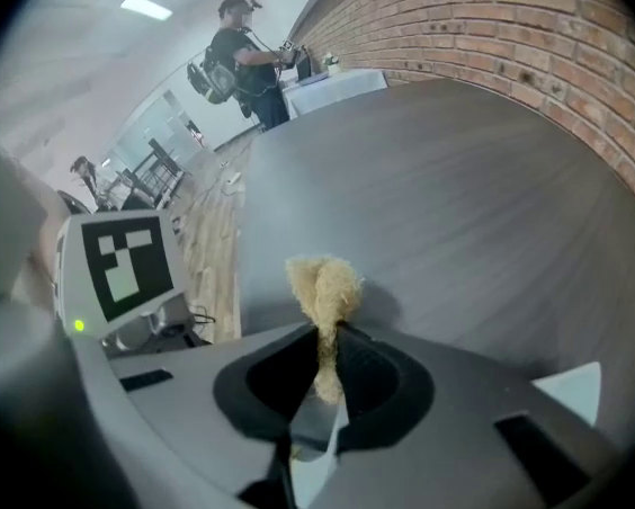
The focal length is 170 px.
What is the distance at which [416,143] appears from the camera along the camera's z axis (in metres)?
0.21

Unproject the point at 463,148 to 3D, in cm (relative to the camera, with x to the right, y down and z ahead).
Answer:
(22.3, -15.8, 17.8)

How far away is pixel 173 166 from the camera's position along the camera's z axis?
289.1 cm

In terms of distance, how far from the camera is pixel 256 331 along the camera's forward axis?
162 millimetres

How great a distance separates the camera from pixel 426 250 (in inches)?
5.57

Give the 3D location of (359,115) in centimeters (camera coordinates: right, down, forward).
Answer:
(9.9, -33.1, 32.2)

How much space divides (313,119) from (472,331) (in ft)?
1.77

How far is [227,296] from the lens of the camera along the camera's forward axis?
116.9cm

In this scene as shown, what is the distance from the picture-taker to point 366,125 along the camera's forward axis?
28.5cm

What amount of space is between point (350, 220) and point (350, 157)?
0.438 feet

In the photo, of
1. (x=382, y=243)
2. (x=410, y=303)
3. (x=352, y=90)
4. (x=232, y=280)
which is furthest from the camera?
(x=232, y=280)

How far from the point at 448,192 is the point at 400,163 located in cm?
8.0

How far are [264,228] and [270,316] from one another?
122 millimetres

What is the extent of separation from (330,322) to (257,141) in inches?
21.56

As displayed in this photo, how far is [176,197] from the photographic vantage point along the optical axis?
2.64 metres

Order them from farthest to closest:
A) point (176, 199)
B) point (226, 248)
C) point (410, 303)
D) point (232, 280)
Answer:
point (176, 199)
point (226, 248)
point (232, 280)
point (410, 303)

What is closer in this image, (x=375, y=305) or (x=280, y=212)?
(x=375, y=305)

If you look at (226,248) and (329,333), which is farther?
(226,248)

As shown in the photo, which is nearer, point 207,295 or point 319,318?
point 319,318

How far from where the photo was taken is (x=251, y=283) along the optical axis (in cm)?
19.2

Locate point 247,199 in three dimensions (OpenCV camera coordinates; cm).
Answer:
(-12.7, -9.6, 28.3)

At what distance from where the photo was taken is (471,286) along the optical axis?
11.4 centimetres

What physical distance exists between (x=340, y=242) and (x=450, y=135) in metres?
0.27
